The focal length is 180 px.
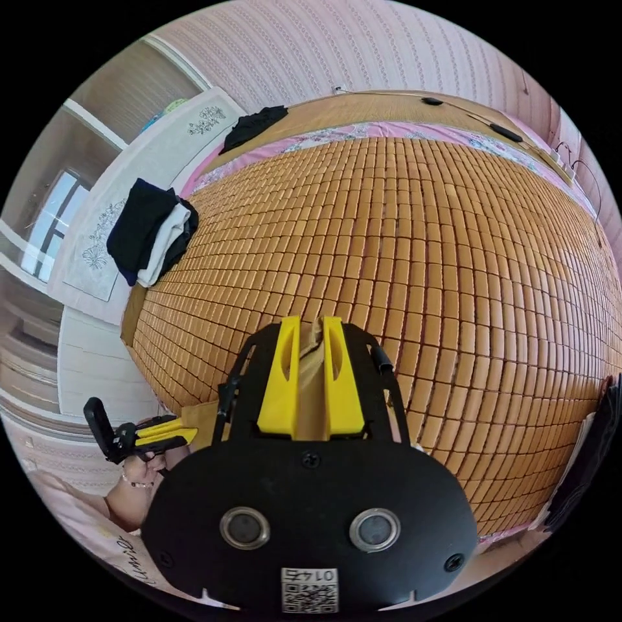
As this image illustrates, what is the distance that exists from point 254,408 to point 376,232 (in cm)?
26.6

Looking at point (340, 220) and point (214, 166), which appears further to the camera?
point (214, 166)

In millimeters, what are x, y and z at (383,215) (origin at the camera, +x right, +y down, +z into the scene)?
(112, -159, 244)

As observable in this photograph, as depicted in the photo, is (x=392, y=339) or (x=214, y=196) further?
(x=214, y=196)

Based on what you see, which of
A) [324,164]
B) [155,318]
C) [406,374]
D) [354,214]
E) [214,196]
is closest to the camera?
[406,374]

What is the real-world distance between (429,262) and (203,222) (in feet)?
1.997

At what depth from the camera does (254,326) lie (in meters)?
0.266

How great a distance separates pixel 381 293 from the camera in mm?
213

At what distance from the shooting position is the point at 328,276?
0.249 meters

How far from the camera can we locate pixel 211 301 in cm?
32.5

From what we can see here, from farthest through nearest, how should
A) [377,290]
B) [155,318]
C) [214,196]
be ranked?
[214,196], [155,318], [377,290]

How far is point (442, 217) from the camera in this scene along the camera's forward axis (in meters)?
0.207

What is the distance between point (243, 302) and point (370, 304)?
0.201m

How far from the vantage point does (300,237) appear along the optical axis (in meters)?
0.290

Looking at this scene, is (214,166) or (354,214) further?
(214,166)

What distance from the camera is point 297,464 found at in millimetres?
42

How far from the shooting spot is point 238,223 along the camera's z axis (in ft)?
1.237

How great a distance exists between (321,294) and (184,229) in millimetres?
499

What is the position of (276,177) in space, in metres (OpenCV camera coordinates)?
(-0.094, -0.375, 0.395)

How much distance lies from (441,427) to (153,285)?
821 millimetres

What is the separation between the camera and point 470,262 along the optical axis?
17.7 centimetres

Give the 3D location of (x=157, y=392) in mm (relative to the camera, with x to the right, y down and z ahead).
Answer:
(-384, 188, 331)

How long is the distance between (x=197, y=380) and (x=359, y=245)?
357 millimetres
